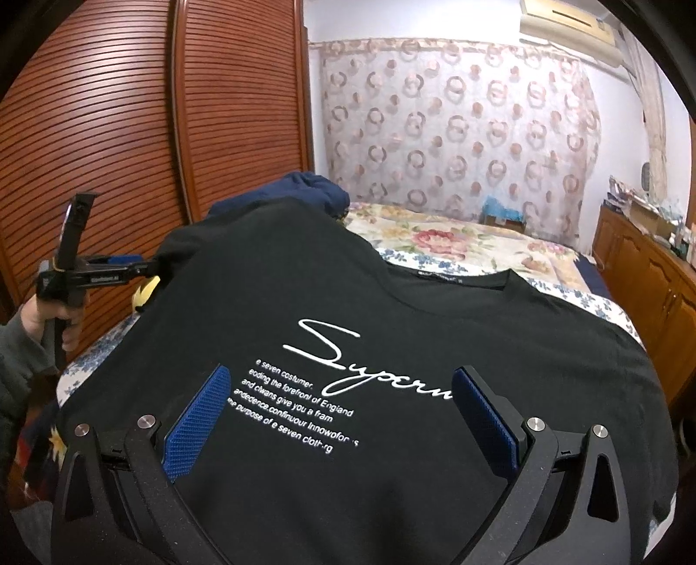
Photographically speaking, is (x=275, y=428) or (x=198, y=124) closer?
(x=275, y=428)

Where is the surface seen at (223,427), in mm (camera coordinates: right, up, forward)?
(-87, -103, 166)

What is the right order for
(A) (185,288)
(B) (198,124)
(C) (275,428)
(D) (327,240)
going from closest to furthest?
(C) (275,428) < (A) (185,288) < (D) (327,240) < (B) (198,124)

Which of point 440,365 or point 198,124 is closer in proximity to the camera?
point 440,365

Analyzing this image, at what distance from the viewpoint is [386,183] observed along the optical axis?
202.1 centimetres

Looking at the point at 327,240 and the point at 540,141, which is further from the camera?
the point at 540,141

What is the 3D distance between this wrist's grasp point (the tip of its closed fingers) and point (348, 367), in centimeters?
9.5

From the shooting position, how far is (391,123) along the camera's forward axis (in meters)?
1.75

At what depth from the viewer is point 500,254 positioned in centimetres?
100.6

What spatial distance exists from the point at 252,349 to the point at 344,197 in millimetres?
271

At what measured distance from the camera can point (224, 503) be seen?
0.375ft

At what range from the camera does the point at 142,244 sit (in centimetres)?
64.6

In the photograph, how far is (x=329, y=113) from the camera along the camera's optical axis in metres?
1.88

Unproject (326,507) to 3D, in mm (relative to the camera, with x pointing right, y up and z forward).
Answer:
(-9, -129, 119)

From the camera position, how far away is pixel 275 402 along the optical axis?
0.615 ft

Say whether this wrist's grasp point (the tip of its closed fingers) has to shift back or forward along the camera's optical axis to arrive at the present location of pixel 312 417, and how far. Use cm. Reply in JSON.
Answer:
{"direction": "forward", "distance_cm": 4.8}

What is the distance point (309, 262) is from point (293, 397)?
162 mm

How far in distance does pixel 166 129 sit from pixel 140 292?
0.53 meters

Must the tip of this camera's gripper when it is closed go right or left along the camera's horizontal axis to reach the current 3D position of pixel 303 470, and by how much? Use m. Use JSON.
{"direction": "left", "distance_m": 0.025}

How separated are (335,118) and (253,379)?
224.4 cm

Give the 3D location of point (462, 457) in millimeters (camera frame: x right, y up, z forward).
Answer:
(82, -114, 140)

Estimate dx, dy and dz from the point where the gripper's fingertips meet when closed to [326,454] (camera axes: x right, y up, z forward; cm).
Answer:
(-1.0, -7.3, 2.3)

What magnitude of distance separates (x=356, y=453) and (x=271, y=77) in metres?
1.27

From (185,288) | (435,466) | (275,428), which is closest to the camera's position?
(435,466)

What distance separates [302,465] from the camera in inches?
5.70

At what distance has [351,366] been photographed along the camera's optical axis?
0.722 feet

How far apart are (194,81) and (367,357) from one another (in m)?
0.95
